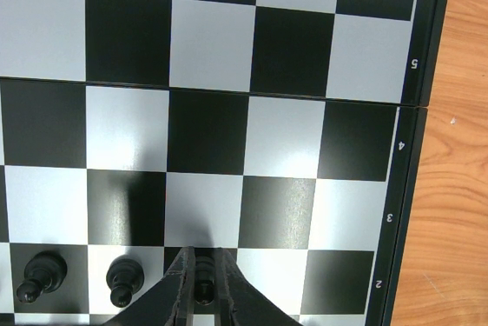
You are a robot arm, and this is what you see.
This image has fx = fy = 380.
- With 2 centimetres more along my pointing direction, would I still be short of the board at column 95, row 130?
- Yes.
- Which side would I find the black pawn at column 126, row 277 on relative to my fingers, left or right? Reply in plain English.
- With respect to the fingers, the black pawn at column 126, row 277 is located on the left.
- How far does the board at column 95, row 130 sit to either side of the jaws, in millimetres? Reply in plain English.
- The TCP must translate sideways to align with the board at column 95, row 130, by 43 millimetres to the left.
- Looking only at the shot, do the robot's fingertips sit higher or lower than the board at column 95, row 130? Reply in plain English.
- The robot's fingertips are lower in the shot.
